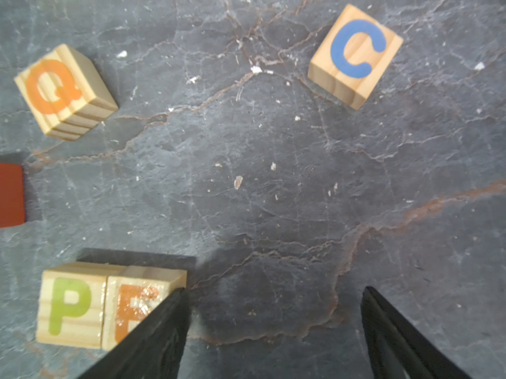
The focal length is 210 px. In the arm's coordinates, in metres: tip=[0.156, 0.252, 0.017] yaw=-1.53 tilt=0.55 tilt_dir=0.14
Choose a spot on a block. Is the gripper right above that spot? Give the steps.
Block: at (69, 99)
Spot straight below the gripper: (278, 295)
Gap right in the picture: about -0.098 m
Gap up in the picture: about 0.086 m
Picture right, in the arm's axes = (cos(yaw), sin(yaw)) = (cos(-1.53), sin(-1.53)) = (0.041, -0.999)
Picture up, in the arm's axes = (-sin(yaw), cos(yaw)) = (0.999, 0.041)
Move = gap right * picture right + gap up * picture up = -0.098 * (0.041, -0.999) + 0.086 * (0.999, 0.041) = (0.082, 0.101) m
Goal = tip + move = (0.156, 0.252) + (0.082, 0.101) = (0.238, 0.353) m
Length of the move = sqrt(0.082^2 + 0.101^2) = 0.130 m
Lined up (within 0.02 m)? 0.130 >= 0.02, so no
